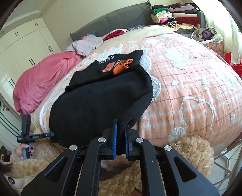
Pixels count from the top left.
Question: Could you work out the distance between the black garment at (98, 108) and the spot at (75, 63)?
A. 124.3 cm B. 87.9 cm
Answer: B

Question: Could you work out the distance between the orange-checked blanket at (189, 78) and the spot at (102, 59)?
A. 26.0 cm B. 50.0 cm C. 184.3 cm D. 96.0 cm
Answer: B

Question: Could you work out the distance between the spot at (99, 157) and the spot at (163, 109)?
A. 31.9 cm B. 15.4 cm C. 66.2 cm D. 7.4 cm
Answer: B

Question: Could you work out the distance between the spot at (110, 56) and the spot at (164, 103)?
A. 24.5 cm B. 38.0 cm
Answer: B

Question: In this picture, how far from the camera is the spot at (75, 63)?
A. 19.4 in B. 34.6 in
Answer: B

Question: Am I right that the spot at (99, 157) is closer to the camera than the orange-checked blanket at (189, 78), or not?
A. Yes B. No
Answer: A

